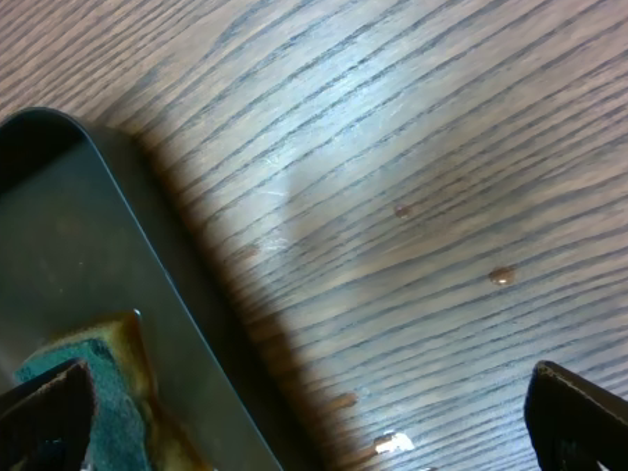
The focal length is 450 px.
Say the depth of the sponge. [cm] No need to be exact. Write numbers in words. twenty centimetres
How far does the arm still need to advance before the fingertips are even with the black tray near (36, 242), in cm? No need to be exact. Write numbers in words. twelve centimetres
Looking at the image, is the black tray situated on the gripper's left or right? left
